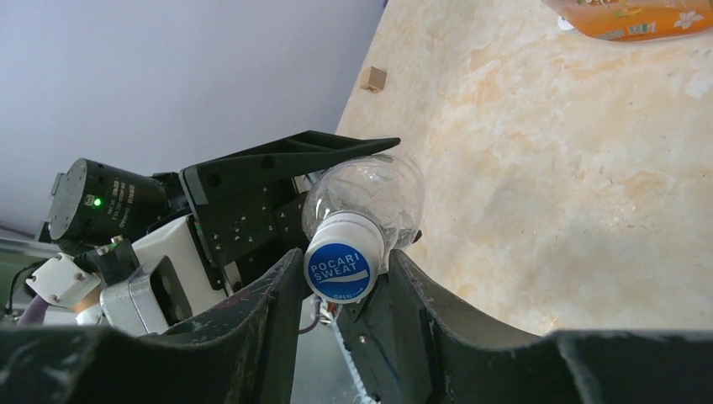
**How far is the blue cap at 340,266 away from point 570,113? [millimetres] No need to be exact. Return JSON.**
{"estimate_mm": 258}

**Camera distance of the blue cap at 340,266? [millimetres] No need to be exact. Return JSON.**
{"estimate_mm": 139}

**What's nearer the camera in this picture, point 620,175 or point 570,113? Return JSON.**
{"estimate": "point 620,175"}

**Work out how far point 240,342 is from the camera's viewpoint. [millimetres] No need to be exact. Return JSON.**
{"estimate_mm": 62}

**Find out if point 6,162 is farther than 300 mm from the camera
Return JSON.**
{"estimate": true}

